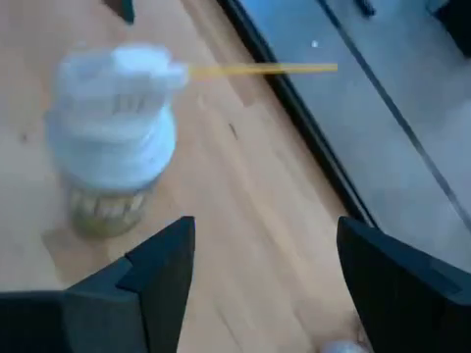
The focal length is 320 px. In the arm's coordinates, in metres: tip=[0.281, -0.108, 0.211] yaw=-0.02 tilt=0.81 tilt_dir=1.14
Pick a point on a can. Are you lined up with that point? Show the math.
Can: pixel (116, 137)
Where the gripper would land if lowered straight down: (161, 273)
Error right in the image ~ -0.055 m
Error up in the image ~ 0.060 m
Image right, in the arm's axes = (cos(yaw), sin(yaw)) = (cos(-0.02), sin(-0.02)) = (1.000, -0.020)
Image up, in the arm's axes = (-sin(yaw), cos(yaw)) = (0.020, 1.000)
Move = error right * image right + error up * image up = -0.055 * (1.000, -0.020) + 0.060 * (0.020, 1.000) = (-0.054, 0.061) m
Goal = tip + move = (0.281, -0.108) + (-0.054, 0.061) = (0.227, -0.047) m
Distance to move = sqrt((-0.054)**2 + 0.061**2) = 0.081 m
Lined up (within 0.02 m)? 0.081 >= 0.02, so no
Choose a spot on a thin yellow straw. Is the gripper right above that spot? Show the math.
Thin yellow straw: pixel (263, 68)
Where the gripper would land if lowered straight down: (161, 273)
Error right in the image ~ 0.111 m
Error up in the image ~ 0.272 m
Image right, in the arm's axes = (cos(yaw), sin(yaw)) = (cos(-0.02), sin(-0.02)) = (1.000, -0.020)
Image up, in the arm's axes = (-sin(yaw), cos(yaw)) = (0.020, 1.000)
Move = error right * image right + error up * image up = 0.111 * (1.000, -0.020) + 0.272 * (0.020, 1.000) = (0.116, 0.270) m
Goal = tip + move = (0.281, -0.108) + (0.116, 0.270) = (0.397, 0.162) m
Distance to move = sqrt(0.116**2 + 0.270**2) = 0.294 m
Lined up (within 0.02 m)? 0.294 >= 0.02, so no
